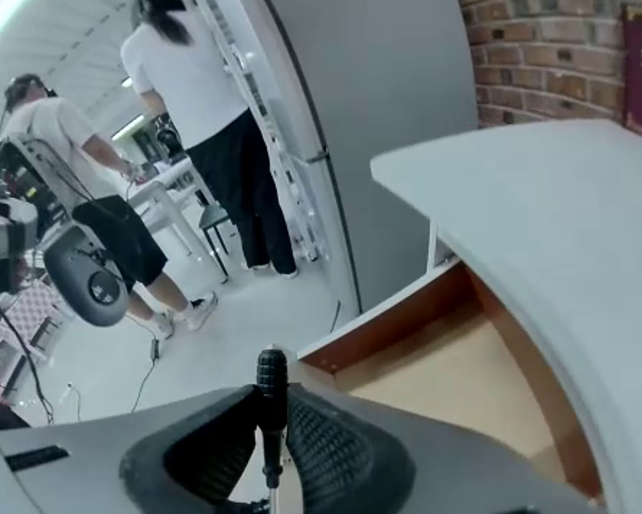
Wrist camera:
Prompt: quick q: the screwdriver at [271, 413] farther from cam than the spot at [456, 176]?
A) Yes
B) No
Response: B

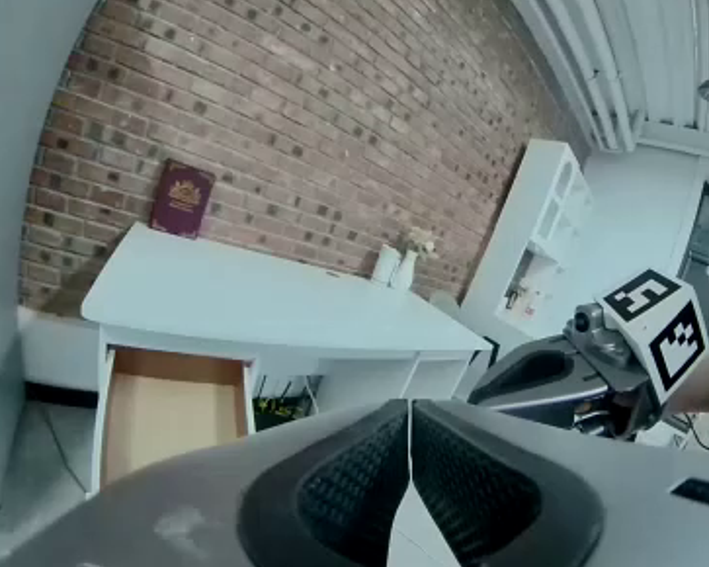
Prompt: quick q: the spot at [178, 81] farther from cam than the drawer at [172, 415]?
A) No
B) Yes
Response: B

